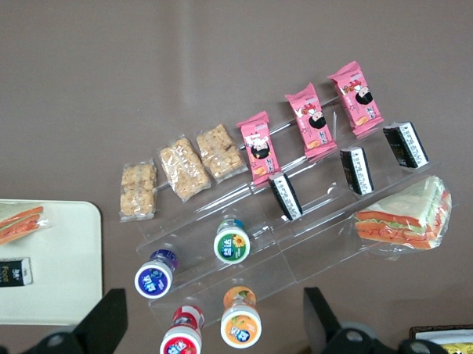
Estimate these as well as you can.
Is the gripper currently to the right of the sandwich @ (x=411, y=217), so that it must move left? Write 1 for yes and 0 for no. 0
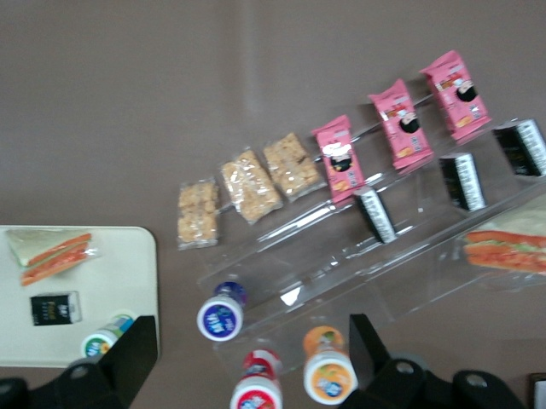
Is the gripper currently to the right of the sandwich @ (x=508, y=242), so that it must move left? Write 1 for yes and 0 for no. 0
